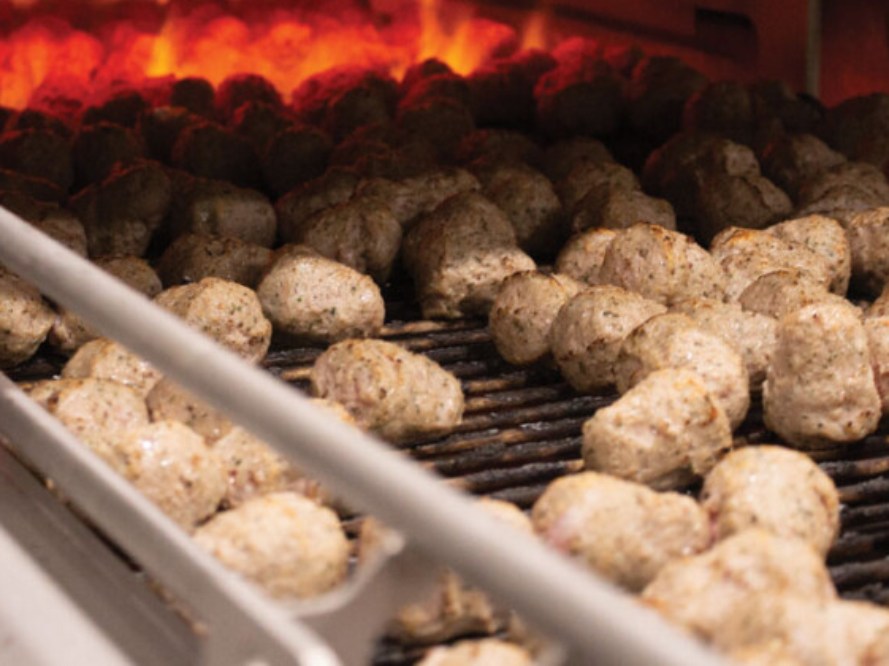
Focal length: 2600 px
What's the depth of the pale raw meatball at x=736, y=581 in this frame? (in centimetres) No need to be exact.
54 cm
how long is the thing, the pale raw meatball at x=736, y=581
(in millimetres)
38 mm
